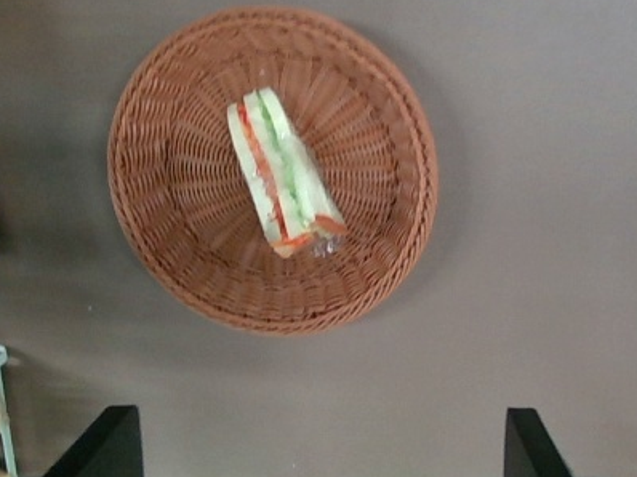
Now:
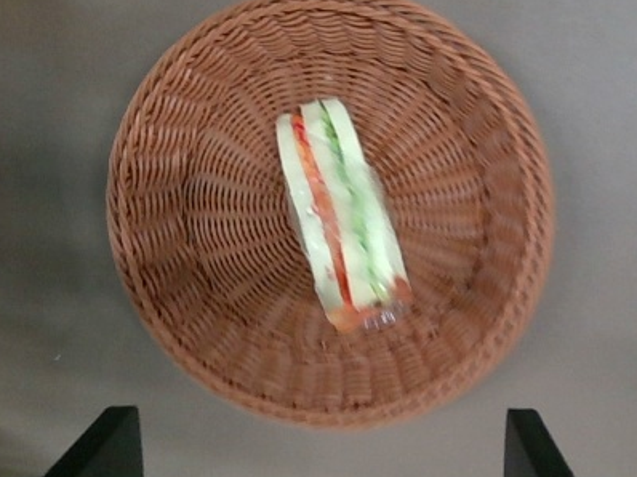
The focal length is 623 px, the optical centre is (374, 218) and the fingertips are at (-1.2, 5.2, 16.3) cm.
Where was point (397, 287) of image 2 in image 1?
[320, 222]
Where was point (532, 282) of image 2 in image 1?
[427, 209]
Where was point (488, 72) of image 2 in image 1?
[374, 59]
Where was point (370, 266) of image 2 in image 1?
[299, 210]
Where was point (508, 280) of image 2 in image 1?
[412, 210]
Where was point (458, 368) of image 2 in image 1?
[384, 278]
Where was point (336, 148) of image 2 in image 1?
[270, 126]
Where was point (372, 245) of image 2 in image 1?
[299, 195]
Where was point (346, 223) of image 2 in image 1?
[280, 180]
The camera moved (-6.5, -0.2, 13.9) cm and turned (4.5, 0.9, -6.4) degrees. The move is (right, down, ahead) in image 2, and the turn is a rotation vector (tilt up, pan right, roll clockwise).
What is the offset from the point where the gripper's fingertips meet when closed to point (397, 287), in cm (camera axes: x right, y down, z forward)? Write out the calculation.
In image 1: (320, 222)
Lens distortion: small
Corrected for the turn = (320, 222) rotated by (-4.5, -0.9, 6.4) degrees = (307, 264)
Parallax in x = 307 − 397 = -90 px
Pixels from centre = 307 − 374 = -67 px
Depth = (focal length × move right − pixels from centre × move ahead) ÷ parallax = (623 × (-6.5) − (-67) × 13.9) ÷ (-90) = (-4049.5 − (-931.3)) ÷ (-90) = -3118.2 ÷ (-90) = 34.6 cm
Right of the camera = (x − centre x) × depth ÷ focal length = (397 − 374) × 34.6 ÷ 623 = 1.3 cm
Down from the camera = (y − centre y) × depth ÷ focal length = (287 − 218) × 34.6 ÷ 623 = 3.8 cm
Offset = (right, down, depth) − fingertips = (1.3, 3.8, 34.6) − (-1.2, 5.2, 16.3) = (2.5, -1.4, 18.3) cm
Would closing now pinch that exact spot? no
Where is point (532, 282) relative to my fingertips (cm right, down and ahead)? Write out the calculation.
In image 1: (427, 209)
Lens distortion: small
Corrected for the turn = (427, 209) rotated by (-4.5, -0.9, 6.4) degrees = (415, 263)
Parallax in x = 415 − 532 = -117 px
Pixels from centre = 415 − 374 = 41 px
Depth = (focal length × move right − pixels from centre × move ahead) ÷ parallax = (623 × (-6.5) − 41 × 13.9) ÷ (-117) = (-4049.5 − 569.9) ÷ (-117) = -4619.4 ÷ (-117) = 39.5 cm
Right of the camera = (x − centre x) × depth ÷ focal length = (532 − 374) × 39.5 ÷ 623 = 10.0 cm
Down from the camera = (y − centre y) × depth ÷ focal length = (282 − 218) × 39.5 ÷ 623 = 4.1 cm
Offset = (right, down, depth) − fingertips = (10.0, 4.1, 39.5) − (-1.2, 5.2, 16.3) = (11.2, -1.1, 23.2) cm
Would closing now pinch that exact spot? no
